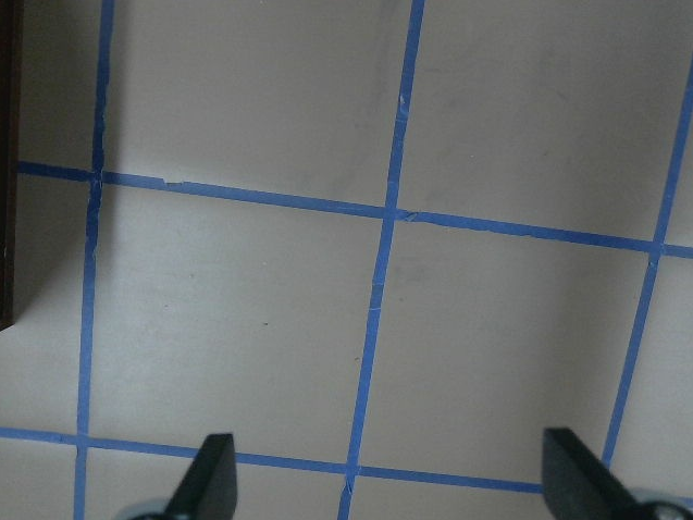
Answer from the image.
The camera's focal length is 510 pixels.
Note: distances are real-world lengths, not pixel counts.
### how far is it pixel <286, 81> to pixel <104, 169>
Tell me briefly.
About 17.3 cm.

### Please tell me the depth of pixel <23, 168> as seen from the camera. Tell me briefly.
Roughly 43.1 cm from the viewpoint.

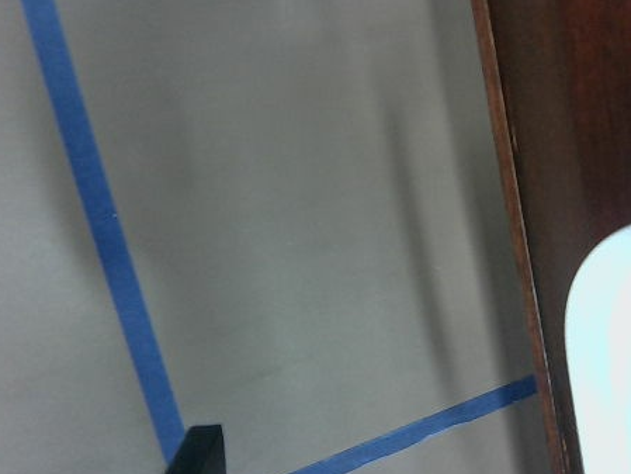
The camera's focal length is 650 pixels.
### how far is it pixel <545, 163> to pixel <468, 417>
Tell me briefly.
About 12.3 cm.

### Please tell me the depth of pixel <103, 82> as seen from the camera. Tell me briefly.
Roughly 23.1 cm from the viewpoint.

